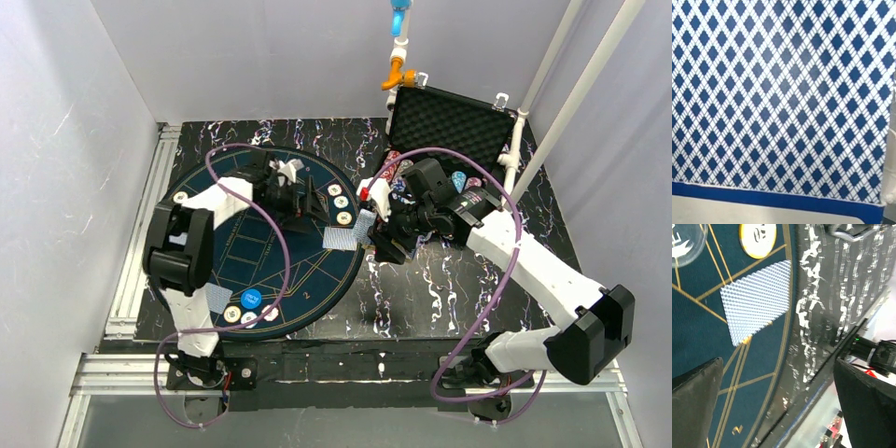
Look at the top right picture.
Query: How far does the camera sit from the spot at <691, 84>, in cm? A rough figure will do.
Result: 8 cm from the camera.
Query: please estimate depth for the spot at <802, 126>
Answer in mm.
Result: Around 81 mm.
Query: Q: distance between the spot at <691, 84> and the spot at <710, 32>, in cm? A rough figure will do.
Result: Roughly 1 cm.
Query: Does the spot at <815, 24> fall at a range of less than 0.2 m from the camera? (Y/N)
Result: Y.
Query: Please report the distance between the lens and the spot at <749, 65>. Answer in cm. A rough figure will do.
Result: Around 8 cm.
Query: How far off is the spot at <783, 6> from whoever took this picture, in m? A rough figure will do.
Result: 0.08 m.
